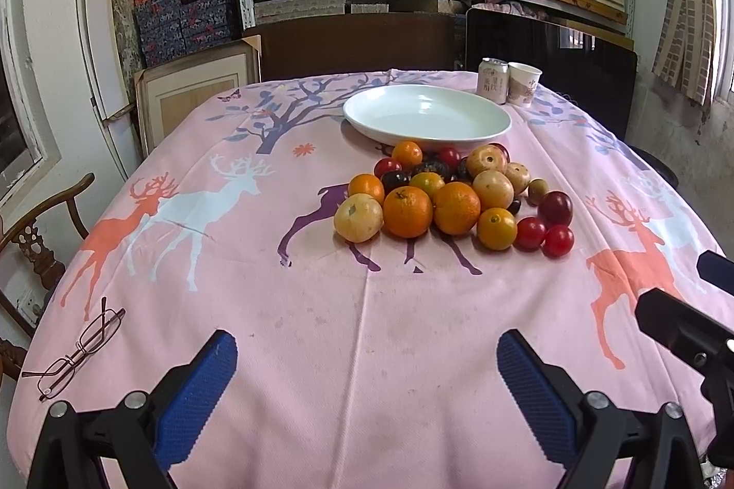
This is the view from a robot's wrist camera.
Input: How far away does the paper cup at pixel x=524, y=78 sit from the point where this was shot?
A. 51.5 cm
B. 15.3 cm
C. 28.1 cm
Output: A
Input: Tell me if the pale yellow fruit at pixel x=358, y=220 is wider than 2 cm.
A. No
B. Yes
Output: B
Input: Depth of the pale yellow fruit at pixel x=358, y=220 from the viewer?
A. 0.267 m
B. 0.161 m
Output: A
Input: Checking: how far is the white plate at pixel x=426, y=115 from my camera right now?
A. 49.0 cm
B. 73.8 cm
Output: A
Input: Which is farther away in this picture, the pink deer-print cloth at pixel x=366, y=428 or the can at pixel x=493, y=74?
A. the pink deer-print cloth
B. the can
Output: B
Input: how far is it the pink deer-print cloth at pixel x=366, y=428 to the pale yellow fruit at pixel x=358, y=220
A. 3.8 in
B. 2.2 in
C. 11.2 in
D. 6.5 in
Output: D
